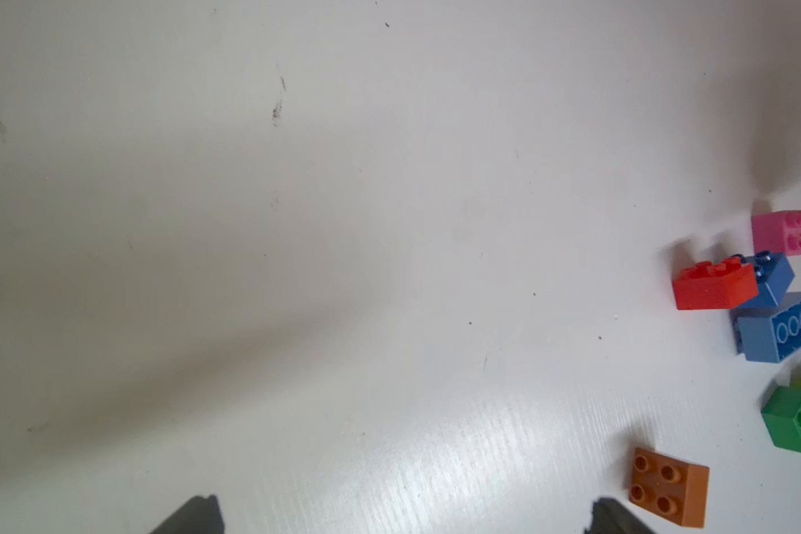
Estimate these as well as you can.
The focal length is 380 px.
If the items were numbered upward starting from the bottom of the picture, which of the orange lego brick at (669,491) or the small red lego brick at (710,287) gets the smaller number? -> The orange lego brick.
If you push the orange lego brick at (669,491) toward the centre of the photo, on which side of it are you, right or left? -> Right.
